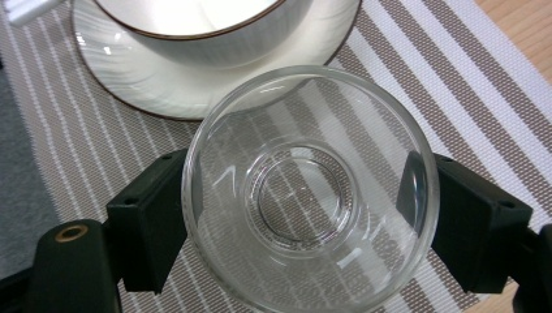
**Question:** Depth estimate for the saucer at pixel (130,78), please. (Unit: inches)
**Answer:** 7.1

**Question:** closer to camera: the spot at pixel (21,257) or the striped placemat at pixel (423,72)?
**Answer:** striped placemat at pixel (423,72)

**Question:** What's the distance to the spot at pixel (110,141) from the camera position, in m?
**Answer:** 0.192

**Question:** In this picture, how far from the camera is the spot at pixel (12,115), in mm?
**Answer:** 942

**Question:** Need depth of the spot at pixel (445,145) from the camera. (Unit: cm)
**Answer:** 16.6

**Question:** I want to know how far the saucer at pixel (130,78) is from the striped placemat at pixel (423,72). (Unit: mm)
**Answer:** 185

